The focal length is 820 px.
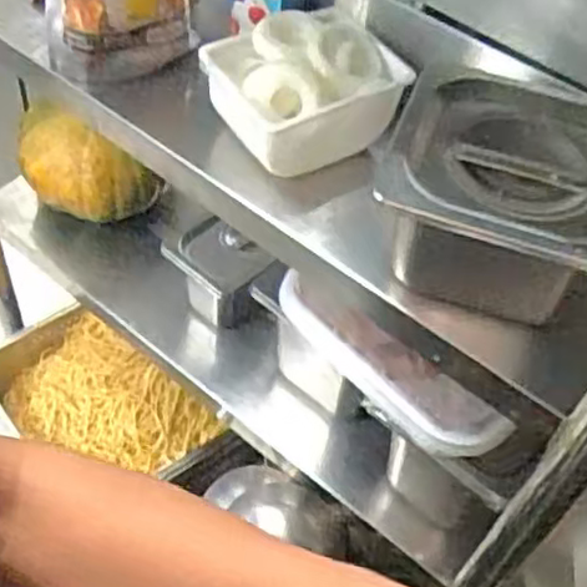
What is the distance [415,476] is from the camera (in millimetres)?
860

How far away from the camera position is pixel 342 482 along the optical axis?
0.894 m

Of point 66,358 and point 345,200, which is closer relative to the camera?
point 345,200

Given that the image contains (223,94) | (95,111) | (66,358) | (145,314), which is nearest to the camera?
(223,94)

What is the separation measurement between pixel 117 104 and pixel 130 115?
0.020 metres

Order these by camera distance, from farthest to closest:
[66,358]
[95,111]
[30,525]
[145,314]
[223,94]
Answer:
1. [66,358]
2. [145,314]
3. [95,111]
4. [223,94]
5. [30,525]

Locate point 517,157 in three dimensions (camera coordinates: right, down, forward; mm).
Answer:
(154, -93, 584)

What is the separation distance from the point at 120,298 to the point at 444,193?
57.9 cm

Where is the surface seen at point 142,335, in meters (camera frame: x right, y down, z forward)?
(-0.183, 0.052, 0.984)

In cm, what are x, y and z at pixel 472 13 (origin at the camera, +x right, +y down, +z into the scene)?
(14.2, -22.2, 67.8)

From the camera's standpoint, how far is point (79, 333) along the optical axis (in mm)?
1252

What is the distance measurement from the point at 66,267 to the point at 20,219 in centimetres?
9.1

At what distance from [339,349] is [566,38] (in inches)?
11.96

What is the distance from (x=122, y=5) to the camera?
27.85 inches

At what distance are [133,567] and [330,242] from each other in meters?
0.332

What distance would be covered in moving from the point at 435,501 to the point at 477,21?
1.516ft

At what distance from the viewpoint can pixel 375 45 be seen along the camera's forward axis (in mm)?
680

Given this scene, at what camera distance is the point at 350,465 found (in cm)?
90.0

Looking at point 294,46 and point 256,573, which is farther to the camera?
point 294,46

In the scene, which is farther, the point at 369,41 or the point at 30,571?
the point at 369,41

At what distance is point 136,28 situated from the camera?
716mm

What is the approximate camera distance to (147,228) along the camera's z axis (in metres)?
1.084

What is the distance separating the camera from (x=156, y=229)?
1082 mm
